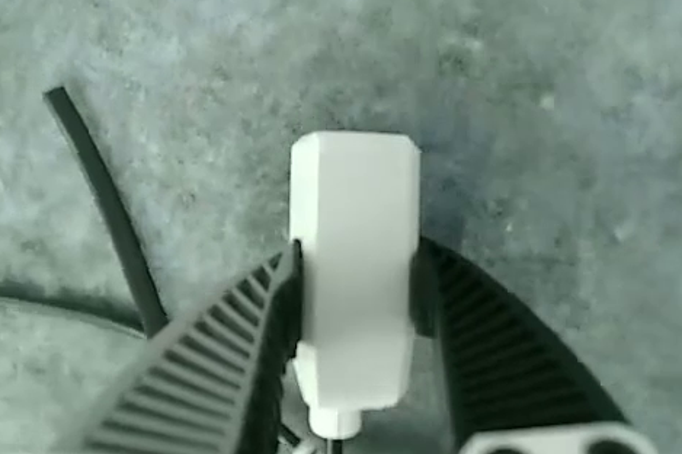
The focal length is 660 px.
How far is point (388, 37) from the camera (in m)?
0.140
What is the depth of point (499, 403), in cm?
8.4
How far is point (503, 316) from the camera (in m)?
0.102
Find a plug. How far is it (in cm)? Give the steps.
Position in the image: (355, 242)
Opposite edges: (304, 285), (412, 285)
Size in pixels = 412 - 304 = 108 px
Physical size ≈ 2.0 cm
Depth = focal length · physical size / size in pixels = 660 · 2.0 / 108 = 12.2 cm
